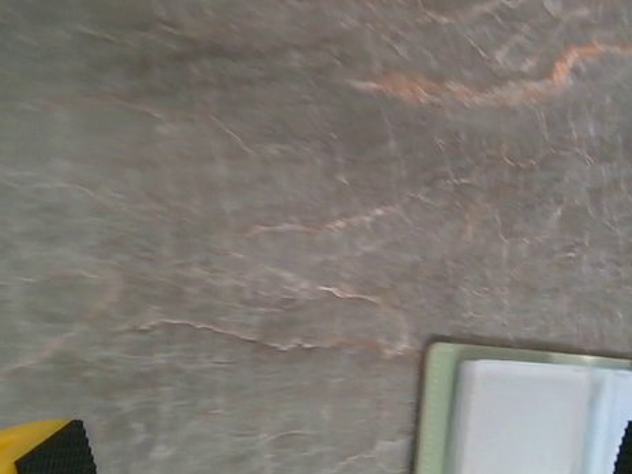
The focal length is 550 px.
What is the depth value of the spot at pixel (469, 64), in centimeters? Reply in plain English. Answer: Along the camera's viewing axis, the spot at pixel (469, 64) is 22.1 cm out.
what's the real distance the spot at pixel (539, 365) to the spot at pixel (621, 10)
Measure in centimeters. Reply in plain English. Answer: The distance from the spot at pixel (539, 365) to the spot at pixel (621, 10) is 16.7 cm.
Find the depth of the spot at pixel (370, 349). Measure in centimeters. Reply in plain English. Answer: The distance from the camera to the spot at pixel (370, 349) is 20.7 cm.
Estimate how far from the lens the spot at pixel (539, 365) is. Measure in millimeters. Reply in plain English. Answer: Seen from the camera, the spot at pixel (539, 365) lies at a depth of 216 mm.
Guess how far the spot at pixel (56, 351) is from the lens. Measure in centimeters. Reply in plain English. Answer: The spot at pixel (56, 351) has a depth from the camera of 17.9 cm.
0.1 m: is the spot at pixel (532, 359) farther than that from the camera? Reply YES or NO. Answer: YES.
